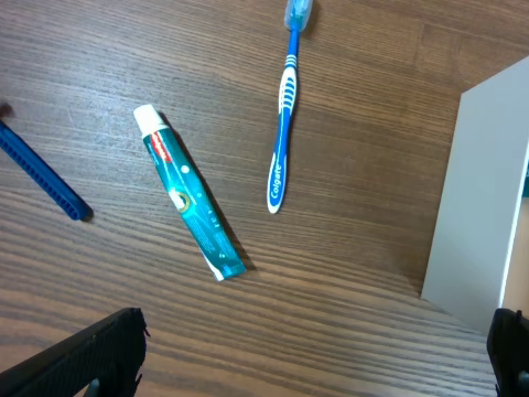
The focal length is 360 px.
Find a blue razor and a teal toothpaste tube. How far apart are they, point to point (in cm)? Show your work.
Blue razor: at (11, 142), depth ≈ 25.8 cm
Teal toothpaste tube: at (180, 176), depth ≈ 26.4 cm
Gap in the image plane ≈ 12.4 cm
Depth gap = 26.4 - 25.8 = 0.6 cm
Distance = √(gap in the image plane² + depth gap²) = √(12.4² + 0.6²) = 12.4 cm
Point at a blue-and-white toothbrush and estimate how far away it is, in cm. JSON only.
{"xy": [298, 23], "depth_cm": 28.6}
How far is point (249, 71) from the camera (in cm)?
29.2
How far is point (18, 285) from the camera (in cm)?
26.3
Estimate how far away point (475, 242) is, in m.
0.25
